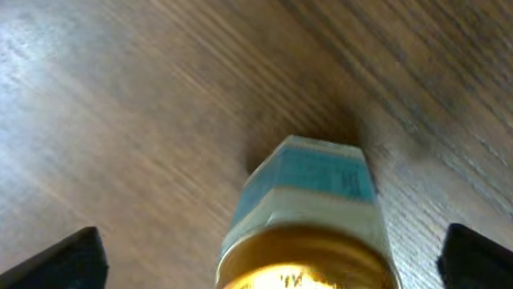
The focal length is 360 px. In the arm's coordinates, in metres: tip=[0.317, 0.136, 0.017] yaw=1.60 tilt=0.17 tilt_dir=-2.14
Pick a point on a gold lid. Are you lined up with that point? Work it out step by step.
Gold lid: at (302, 239)
Going straight down, the gripper lands at: (284, 192)
Gap right in the image ≈ 0.009 m
Gap up in the image ≈ 0.019 m, ignoring height (the point only appears below the landing spot because of the viewpoint)
Image right, in the arm's axes = (cos(yaw), sin(yaw)) = (cos(1.60), sin(1.60)) = (-0.029, 1.000)
Image up, in the arm's axes = (-sin(yaw), cos(yaw)) = (-1.000, -0.029)
Move = gap right × image right + gap up × image up = 0.009 × (-0.029, 1.000) + 0.019 × (-1.000, -0.029) = (-0.019, 0.008) m
Target = tip + move = (0.317, 0.136) + (-0.019, 0.008) = (0.298, 0.144) m
Length of the move = √((-0.019)² + 0.008²) = 0.021 m
Lined up (within 0.02 m)? 0.021 ≥ 0.02, so no
